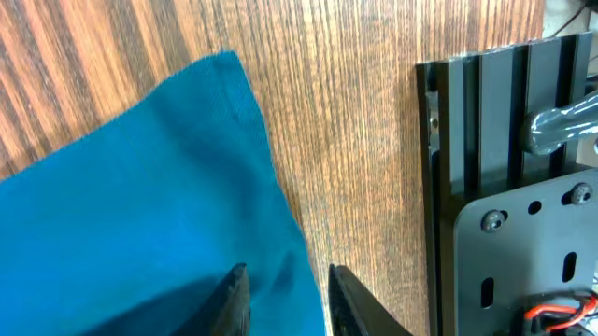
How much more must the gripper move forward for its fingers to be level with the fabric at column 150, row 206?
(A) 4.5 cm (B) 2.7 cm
B

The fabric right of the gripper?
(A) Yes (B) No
B

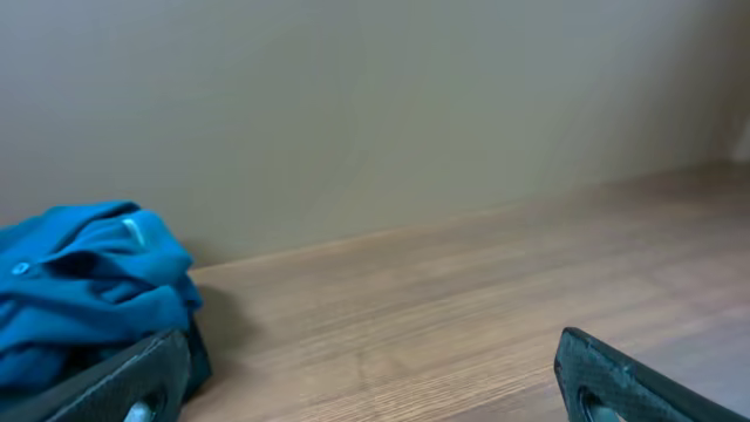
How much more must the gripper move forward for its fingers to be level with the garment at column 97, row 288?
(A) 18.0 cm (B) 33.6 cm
A

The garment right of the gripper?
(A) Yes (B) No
B

